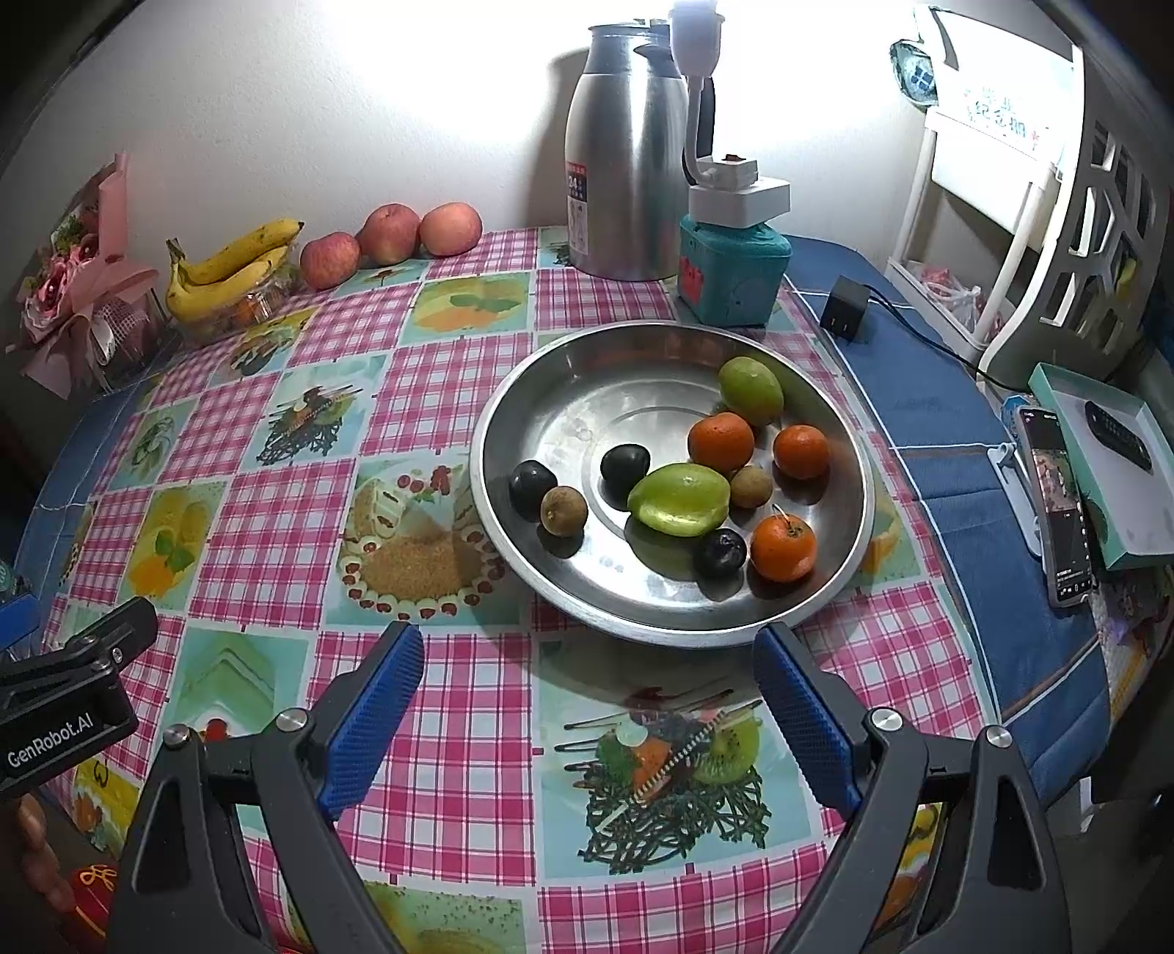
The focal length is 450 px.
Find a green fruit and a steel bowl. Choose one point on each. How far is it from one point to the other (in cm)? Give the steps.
Green fruit: at (679, 498), depth ~ 22.3 cm
Steel bowl: at (637, 382), depth ~ 31.0 cm
Difference in the image plane ~ 8.4 cm
Depth difference = 31.0 - 22.3 = 8.7 cm
Distance = sqrt(difference in the image plane**2 + depth difference**2) = sqrt(8.4**2 + 8.7**2) = 12.1 cm
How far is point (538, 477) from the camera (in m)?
0.242
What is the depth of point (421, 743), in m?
0.175
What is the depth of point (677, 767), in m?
0.164
